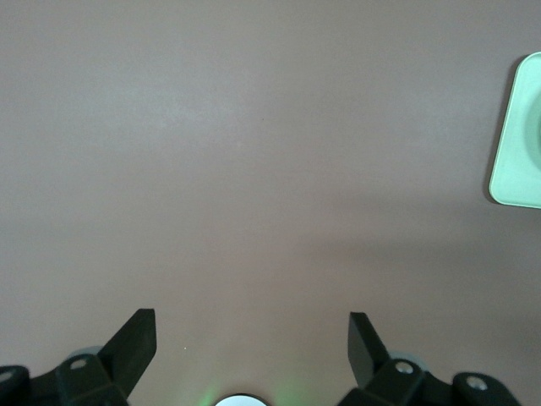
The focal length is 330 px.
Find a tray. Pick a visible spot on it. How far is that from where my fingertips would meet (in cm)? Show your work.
Where the fingertips would meet: pixel (252, 330), depth ≈ 16.4 cm
Tray: pixel (516, 143), depth ≈ 58.3 cm
Forward = object depth − fingertip depth = 58.3 − 16.4 = 41.9 cm
Right of the fingertips ≈ 44.7 cm
Down from the fingertips ≈ -17.6 cm
Total distance = √(forward² + right² + down²) = √(41.9² + 44.7² + (-17.6)²) = 63.7 cm
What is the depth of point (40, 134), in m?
0.614
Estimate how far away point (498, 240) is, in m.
0.622
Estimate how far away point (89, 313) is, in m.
0.674
